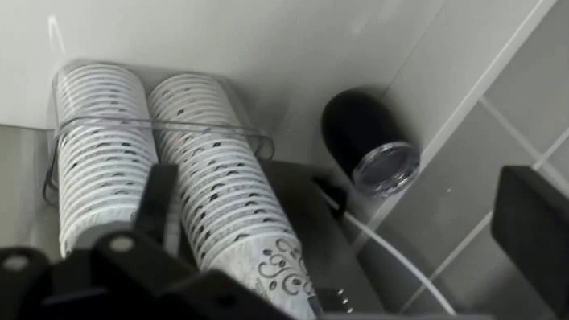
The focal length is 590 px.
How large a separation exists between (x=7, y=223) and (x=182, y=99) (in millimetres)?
200

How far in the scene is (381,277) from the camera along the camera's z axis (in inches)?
28.73

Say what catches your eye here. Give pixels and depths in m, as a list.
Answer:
- printed paper cup (272,269): 0.463 m

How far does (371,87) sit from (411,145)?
0.350ft

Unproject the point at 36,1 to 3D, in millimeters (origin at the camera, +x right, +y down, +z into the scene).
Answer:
(-220, -141, 497)

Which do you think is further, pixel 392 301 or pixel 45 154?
pixel 392 301

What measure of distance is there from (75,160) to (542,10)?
45.4 cm

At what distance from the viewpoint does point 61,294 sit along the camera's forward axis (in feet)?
0.36

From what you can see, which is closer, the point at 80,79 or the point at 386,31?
the point at 80,79

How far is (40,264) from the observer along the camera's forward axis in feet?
0.34

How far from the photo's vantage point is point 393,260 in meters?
0.72

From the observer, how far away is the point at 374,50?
690mm

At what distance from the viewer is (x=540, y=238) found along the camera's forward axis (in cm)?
14.5

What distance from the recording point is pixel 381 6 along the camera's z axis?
2.118ft

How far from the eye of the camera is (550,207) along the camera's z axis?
5.55 inches

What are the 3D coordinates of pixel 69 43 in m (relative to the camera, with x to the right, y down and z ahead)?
(-0.205, -0.111, 0.539)

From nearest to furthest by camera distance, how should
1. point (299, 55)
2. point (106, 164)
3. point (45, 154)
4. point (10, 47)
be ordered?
point (106, 164)
point (10, 47)
point (45, 154)
point (299, 55)

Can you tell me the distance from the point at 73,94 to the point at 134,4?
0.333ft
